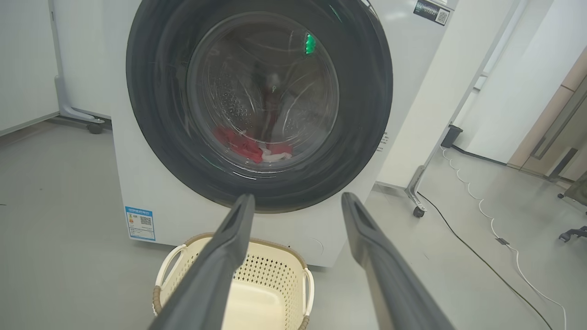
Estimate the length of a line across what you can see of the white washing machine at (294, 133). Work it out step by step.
Physical size ≈ 56.6 cm
Edge pixels: (113, 133), (397, 133)
Size in pixels = 397 - 113 = 284 px
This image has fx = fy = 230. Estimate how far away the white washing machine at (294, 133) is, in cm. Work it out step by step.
Distance = focal length · physical size / size in pixels = 230 · 56.6 / 284 = 45.8 cm
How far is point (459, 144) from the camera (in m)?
2.776
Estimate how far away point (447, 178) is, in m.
1.817
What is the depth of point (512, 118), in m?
2.483
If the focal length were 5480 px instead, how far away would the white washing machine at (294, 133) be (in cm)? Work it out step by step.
Distance = focal length · physical size / size in pixels = 5480 · 56.6 / 284 = 1092.1 cm
